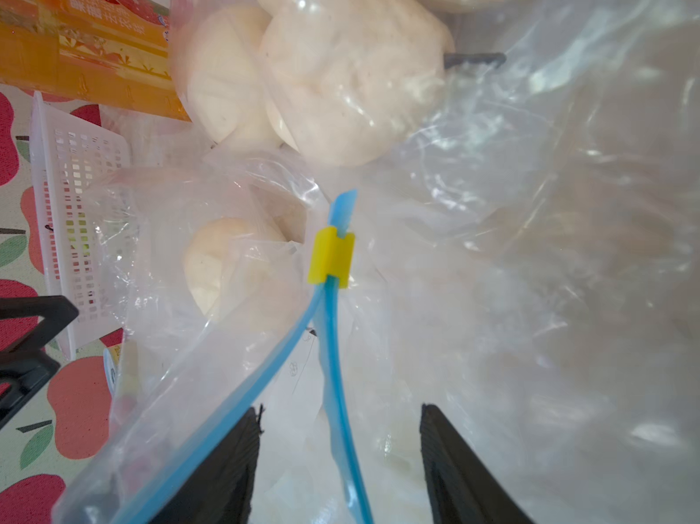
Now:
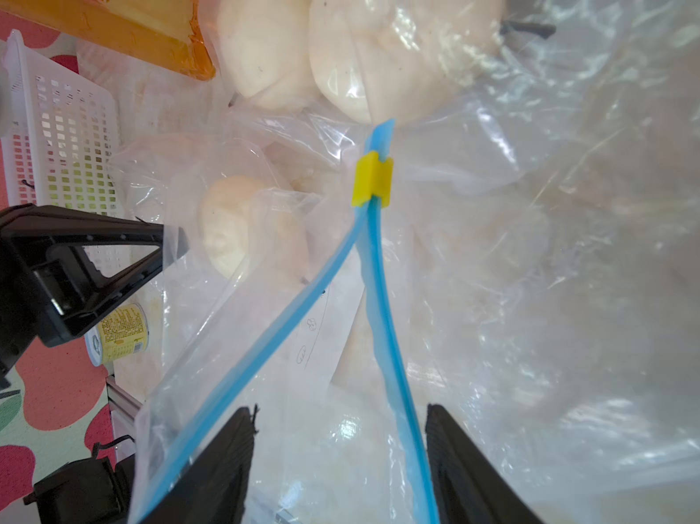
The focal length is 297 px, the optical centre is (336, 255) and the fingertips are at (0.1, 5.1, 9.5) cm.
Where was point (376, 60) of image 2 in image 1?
[317, 108]
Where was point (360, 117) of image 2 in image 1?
[324, 159]
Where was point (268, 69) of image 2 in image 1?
[230, 117]
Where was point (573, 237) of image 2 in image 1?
[552, 281]
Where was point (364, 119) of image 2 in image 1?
[328, 161]
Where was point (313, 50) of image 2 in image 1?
[265, 99]
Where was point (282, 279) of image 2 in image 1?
[264, 321]
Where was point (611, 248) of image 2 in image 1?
[595, 294]
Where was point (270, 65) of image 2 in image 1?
[231, 114]
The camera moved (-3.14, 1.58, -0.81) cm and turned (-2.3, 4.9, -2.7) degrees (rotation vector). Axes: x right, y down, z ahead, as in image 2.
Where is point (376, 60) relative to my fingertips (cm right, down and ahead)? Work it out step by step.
In image 1: (317, 108)
Lens distortion: small
Without the rotation = (317, 108) rotated by (2.3, -4.9, 2.7) degrees = (298, 90)
Disparity in x = 298 - 376 = -78 px
Pixels from centre = 298 - 336 = -38 px
Depth = (focal length * move right - pixels from centre * move ahead) / disparity = (297 * (-3.14) - (-38) * (-0.81)) / (-78) = (-932.58 - 30.78) / (-78) = -963.36 / (-78) = 12.4 cm
Right of the camera ~ 1.6 cm
Down from the camera ~ -7.6 cm
From the fingertips = (right, down, depth) - fingertips = (1.6, -7.6, 12.4) - (0.1, 5.1, 9.5) = (1.5, -12.7, 2.9) cm
Between the fingers? no
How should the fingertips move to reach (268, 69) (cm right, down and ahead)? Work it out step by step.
In image 1: (230, 117)
Lens distortion: small
Without the rotation = (230, 117) rotated by (2.3, -4.9, 2.7) degrees = (205, 91)
Disparity in x = 205 - 268 = -63 px
Pixels from centre = 205 - 336 = -131 px
Depth = (focal length * move right - pixels from centre * move ahead) / disparity = (297 * (-3.14) - (-131) * (-0.81)) / (-63) = (-932.58 - 106.11) / (-63) = -1038.69 / (-63) = 16.5 cm
Right of the camera ~ -3.8 cm
Down from the camera ~ -9.7 cm
From the fingertips = (right, down, depth) - fingertips = (-3.8, -9.7, 16.5) - (0.1, 5.1, 9.5) = (-3.9, -14.8, 7.0) cm
Between the fingers? no
